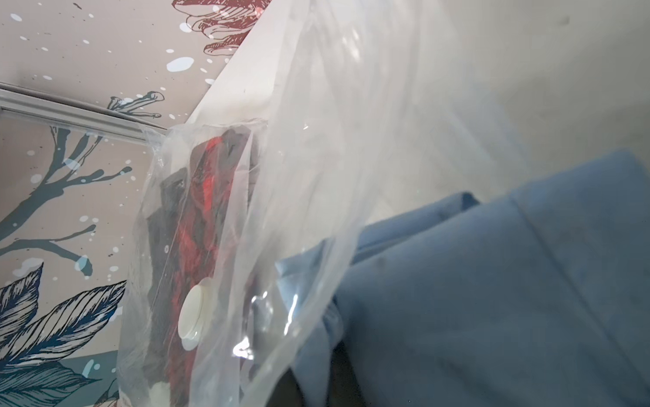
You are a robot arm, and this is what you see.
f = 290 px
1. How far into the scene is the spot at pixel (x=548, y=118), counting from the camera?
12.4 cm
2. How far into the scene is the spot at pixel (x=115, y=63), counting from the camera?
49.6 cm
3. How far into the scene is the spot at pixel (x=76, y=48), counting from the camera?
45.8 cm
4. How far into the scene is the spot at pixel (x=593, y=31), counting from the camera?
11.6 cm
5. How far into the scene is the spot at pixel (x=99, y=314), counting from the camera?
59.5 cm
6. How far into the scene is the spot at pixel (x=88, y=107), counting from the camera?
60.9 cm
